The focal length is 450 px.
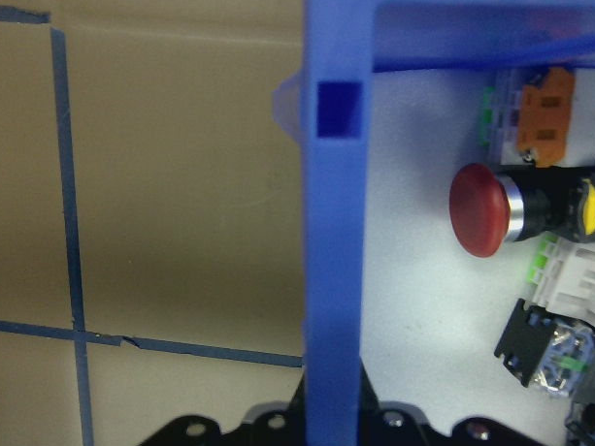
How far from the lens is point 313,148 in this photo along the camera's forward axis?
8.9cm

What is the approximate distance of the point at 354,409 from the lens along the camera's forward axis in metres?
0.10

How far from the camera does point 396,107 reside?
0.784 feet

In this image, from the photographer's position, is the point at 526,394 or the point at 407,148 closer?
the point at 407,148

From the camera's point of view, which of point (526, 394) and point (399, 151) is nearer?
point (399, 151)

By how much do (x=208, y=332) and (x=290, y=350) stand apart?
67mm

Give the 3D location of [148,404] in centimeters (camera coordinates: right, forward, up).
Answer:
(-12.5, 37.8, -15.3)

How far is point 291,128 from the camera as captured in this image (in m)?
0.30

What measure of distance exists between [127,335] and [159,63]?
21.1 centimetres

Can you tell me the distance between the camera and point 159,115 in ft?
1.02

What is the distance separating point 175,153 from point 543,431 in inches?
12.17

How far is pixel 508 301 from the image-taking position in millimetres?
265

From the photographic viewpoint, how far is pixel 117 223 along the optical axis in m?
0.34

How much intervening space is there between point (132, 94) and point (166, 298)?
0.15 meters

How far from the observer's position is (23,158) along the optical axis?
327mm

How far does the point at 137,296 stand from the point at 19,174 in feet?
0.41

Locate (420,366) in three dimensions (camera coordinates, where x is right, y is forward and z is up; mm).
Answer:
(78, 282, -90)

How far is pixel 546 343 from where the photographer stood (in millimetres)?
239

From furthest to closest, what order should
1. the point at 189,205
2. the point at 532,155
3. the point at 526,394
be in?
the point at 189,205 > the point at 526,394 > the point at 532,155

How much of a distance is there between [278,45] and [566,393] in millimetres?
269

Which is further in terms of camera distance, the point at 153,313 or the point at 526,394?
the point at 153,313

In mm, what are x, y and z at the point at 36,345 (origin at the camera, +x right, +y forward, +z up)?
(-216, 371, -102)

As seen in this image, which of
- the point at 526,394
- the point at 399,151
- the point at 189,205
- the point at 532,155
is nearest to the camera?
the point at 532,155
